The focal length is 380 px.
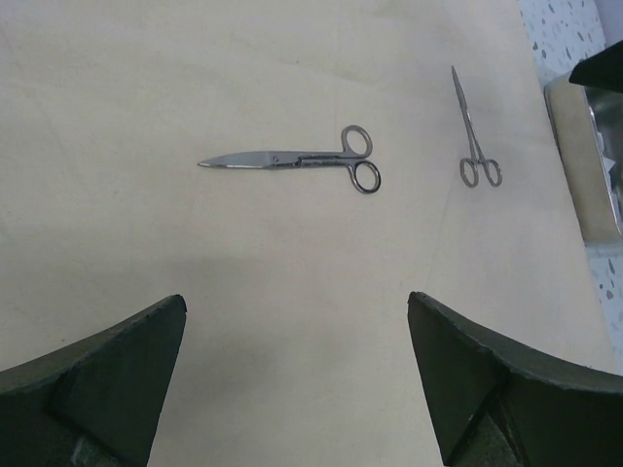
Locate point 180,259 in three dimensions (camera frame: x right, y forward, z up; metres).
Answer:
(-0.071, 0.195, -0.012)

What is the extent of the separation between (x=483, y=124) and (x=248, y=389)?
341mm

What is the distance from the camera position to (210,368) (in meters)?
0.192

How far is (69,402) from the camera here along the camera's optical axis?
0.076 meters

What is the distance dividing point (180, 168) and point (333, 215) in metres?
0.101

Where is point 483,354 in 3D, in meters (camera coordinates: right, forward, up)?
(0.038, 0.085, -0.027)

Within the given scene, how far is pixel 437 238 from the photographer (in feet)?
1.014

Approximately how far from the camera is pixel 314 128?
26.2 centimetres

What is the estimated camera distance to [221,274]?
20.5cm

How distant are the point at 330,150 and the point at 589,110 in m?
0.372

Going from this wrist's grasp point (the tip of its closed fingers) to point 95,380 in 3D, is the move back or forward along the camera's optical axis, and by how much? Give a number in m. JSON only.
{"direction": "back", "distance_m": 0.062}

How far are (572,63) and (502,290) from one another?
0.446 m

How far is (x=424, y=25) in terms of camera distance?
1.201 ft

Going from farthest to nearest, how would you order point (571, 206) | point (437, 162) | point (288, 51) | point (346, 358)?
1. point (571, 206)
2. point (437, 162)
3. point (288, 51)
4. point (346, 358)

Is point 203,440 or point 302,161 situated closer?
point 203,440

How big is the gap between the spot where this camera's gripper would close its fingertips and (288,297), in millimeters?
77

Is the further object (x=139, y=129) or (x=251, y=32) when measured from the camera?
(x=251, y=32)

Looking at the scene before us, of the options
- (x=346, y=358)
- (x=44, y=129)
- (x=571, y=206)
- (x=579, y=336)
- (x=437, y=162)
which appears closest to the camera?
(x=44, y=129)

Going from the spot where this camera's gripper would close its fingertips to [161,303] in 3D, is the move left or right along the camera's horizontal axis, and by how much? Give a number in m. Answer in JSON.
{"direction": "left", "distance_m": 0.046}

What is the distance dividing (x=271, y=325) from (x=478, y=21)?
421 millimetres

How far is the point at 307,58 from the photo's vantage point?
27.2 cm

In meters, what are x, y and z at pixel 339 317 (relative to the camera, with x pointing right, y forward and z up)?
(0.014, 0.240, -0.051)

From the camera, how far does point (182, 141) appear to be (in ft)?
0.685

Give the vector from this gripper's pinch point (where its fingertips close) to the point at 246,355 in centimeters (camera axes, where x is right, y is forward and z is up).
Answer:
(-3.0, 5.5, -3.9)

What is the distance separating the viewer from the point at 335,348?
0.768 feet

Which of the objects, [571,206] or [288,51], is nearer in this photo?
[288,51]

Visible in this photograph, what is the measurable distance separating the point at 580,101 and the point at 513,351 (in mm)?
493
